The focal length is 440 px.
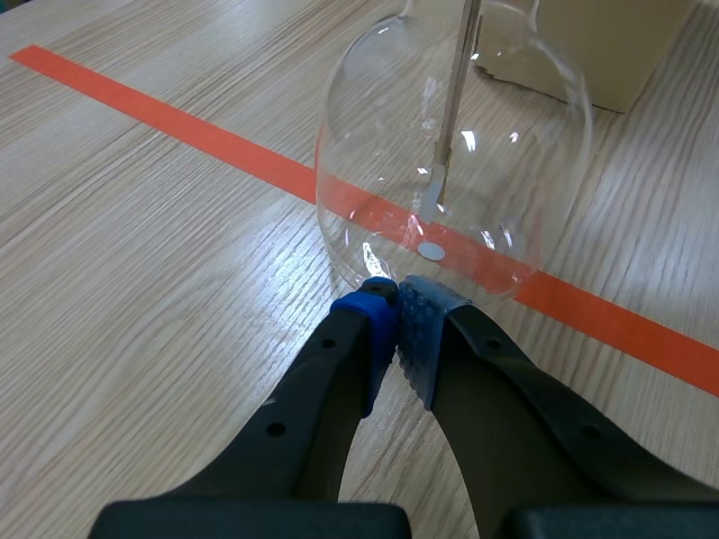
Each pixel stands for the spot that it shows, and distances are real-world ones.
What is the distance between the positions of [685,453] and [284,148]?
0.216m

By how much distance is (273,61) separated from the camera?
0.282m

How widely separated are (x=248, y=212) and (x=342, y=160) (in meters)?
0.075

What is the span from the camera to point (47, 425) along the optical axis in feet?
0.512

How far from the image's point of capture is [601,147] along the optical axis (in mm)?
236

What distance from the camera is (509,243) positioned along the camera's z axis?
21.8 centimetres

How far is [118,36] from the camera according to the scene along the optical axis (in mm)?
305

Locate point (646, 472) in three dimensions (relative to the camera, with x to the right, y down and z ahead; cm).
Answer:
(4.5, 3.1, 7.0)

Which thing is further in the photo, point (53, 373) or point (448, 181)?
point (448, 181)

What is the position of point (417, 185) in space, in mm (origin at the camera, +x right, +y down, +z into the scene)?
(31, -53, 249)

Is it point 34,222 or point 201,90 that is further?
point 201,90

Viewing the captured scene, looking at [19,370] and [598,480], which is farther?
[19,370]

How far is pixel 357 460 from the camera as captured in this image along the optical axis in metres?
0.148

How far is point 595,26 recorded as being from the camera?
227 mm

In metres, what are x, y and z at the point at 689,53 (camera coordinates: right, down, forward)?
(0.213, -0.148, 0.286)

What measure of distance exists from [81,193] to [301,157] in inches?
4.40

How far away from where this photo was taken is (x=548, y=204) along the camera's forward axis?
213 millimetres

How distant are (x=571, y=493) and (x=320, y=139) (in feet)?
0.727

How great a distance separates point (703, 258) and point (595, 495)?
17.5cm

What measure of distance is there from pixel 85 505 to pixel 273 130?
0.190m

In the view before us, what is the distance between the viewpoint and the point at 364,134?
0.892ft

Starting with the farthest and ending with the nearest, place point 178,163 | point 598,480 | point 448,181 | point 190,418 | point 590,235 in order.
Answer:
1. point 448,181
2. point 178,163
3. point 590,235
4. point 190,418
5. point 598,480

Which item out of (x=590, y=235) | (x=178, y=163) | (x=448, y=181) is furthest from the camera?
(x=448, y=181)
